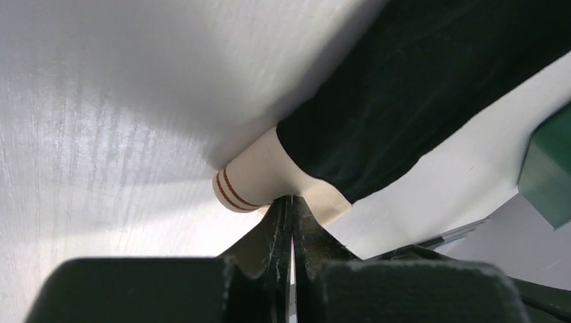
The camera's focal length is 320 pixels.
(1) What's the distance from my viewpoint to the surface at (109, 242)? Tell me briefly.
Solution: Roughly 14.0 centimetres.
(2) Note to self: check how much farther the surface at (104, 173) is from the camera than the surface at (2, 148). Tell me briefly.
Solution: by 2.3 centimetres
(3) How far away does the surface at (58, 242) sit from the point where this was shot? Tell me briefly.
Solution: Depth: 12.4 centimetres.
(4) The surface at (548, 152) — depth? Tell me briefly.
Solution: Depth: 30.7 centimetres.
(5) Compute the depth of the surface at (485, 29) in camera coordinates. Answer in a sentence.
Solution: The depth is 13.1 centimetres.
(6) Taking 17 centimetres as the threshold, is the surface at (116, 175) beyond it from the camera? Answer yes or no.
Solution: no
